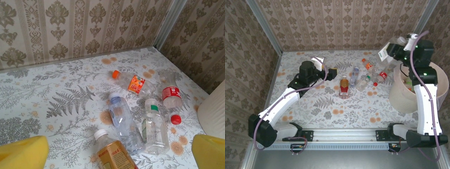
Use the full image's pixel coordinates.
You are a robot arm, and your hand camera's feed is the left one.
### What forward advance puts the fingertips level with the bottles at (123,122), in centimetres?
23.4

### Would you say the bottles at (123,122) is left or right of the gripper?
right

